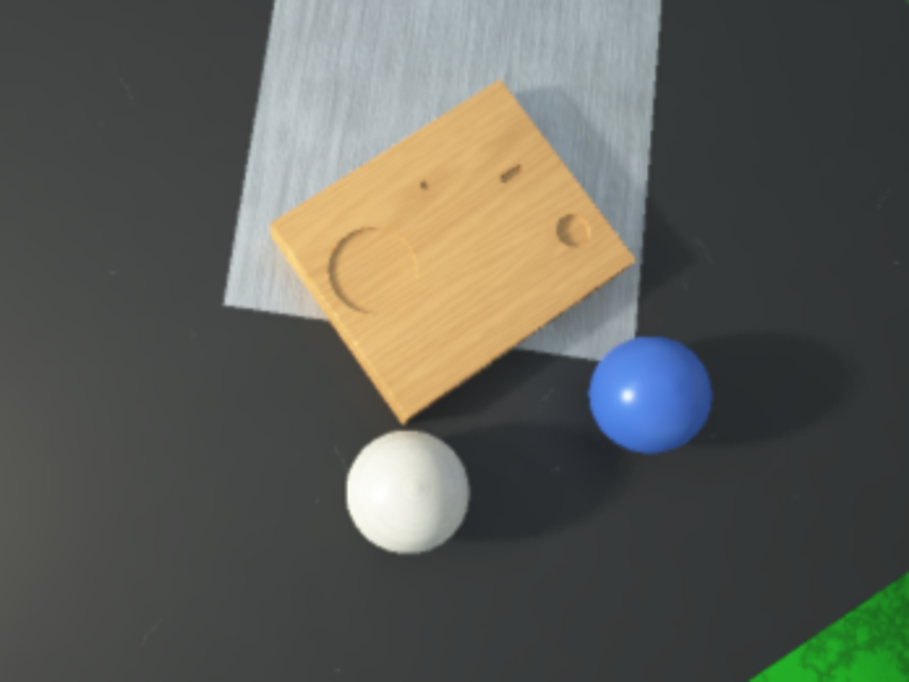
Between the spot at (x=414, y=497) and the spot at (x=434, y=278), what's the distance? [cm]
14

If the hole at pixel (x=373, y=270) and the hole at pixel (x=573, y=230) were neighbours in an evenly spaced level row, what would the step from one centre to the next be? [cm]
12

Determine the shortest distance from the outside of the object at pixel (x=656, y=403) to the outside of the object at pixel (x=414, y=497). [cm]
8

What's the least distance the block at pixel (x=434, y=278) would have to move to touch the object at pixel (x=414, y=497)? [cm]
1

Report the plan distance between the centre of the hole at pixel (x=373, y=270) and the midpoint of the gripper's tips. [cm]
20

